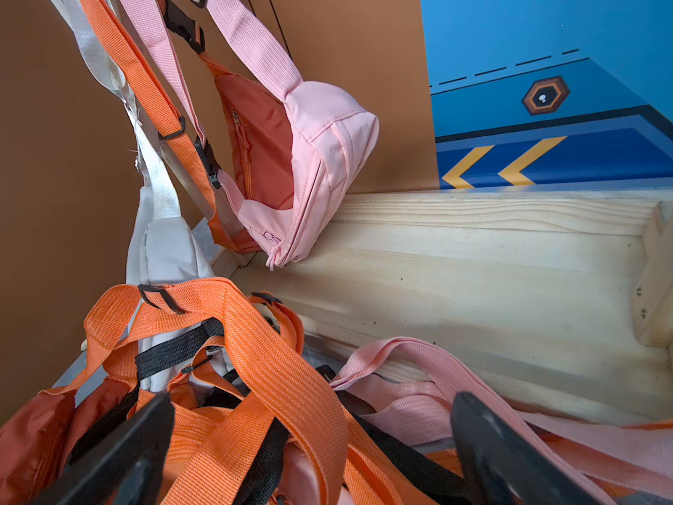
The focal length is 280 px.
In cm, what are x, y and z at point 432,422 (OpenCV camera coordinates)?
(8.3, 14.0, 26.3)

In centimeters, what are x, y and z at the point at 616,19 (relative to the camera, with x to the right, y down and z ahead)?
(29.2, -22.8, 32.0)

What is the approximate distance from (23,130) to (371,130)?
24.57 inches

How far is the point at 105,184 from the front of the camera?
1.881 feet

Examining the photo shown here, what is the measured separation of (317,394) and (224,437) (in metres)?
0.085

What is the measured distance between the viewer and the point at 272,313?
256 mm

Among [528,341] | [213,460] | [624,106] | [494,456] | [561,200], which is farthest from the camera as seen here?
[624,106]

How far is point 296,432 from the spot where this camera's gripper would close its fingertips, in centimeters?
7.9

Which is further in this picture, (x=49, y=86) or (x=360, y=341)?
(x=49, y=86)

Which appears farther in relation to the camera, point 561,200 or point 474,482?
point 561,200

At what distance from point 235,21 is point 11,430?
455mm

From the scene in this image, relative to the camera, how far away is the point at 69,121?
513mm

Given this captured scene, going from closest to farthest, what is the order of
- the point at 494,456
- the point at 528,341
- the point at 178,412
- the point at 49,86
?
the point at 494,456
the point at 178,412
the point at 528,341
the point at 49,86

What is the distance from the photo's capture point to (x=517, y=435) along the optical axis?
78mm

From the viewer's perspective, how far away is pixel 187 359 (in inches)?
11.00

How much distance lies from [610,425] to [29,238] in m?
0.804

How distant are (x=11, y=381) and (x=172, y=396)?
1.588 feet

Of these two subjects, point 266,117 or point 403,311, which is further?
point 266,117

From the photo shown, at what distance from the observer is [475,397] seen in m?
0.091

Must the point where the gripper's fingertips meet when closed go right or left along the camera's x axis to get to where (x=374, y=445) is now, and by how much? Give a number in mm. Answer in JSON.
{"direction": "right", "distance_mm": 36}

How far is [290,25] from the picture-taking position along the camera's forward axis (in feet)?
1.368

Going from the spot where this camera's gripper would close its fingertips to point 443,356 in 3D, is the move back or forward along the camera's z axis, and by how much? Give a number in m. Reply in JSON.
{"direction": "forward", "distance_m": 0.137}

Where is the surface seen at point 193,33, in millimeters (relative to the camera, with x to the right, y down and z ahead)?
(-162, -229, 300)

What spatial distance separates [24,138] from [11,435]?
0.473 metres

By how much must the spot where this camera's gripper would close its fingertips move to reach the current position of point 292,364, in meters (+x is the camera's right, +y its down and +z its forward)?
(-0.023, 0.021, 0.094)

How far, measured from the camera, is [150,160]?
325 mm

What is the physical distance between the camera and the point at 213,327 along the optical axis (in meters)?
0.285
